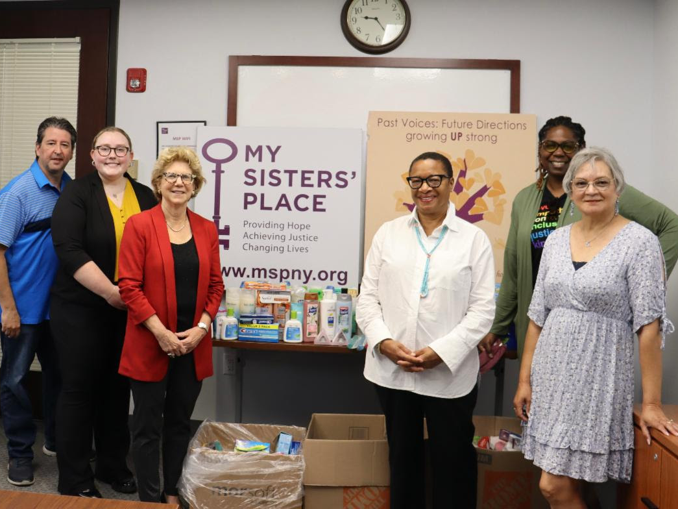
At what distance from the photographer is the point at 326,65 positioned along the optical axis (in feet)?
10.3

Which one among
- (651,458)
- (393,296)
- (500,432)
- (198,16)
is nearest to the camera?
(651,458)

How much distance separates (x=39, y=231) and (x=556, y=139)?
2276 millimetres

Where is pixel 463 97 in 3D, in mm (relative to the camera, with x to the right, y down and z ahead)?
(679, -858, 3096)

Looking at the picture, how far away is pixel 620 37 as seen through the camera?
3055 mm

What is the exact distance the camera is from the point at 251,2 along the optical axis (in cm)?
318

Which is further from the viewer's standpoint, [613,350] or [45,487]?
[45,487]

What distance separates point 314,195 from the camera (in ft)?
10.1

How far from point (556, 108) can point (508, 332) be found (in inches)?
51.9

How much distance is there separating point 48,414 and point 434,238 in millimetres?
2182

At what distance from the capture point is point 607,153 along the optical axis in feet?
5.73

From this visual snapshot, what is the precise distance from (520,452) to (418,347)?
718mm

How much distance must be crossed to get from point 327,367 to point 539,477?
1340mm

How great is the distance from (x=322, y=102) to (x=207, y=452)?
191 cm

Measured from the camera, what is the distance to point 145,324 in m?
2.08

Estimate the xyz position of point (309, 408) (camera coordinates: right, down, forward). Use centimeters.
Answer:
(-17, 89, 329)

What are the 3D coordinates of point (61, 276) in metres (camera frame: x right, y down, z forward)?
(-1.15, 0.09, 2.32)

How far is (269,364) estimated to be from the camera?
10.8 feet

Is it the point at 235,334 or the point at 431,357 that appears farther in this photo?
the point at 235,334

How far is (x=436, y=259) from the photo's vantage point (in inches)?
77.6

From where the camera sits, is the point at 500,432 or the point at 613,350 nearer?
the point at 613,350

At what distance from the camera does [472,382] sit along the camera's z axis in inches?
77.8

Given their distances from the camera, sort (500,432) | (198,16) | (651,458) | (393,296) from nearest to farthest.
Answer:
(651,458)
(393,296)
(500,432)
(198,16)
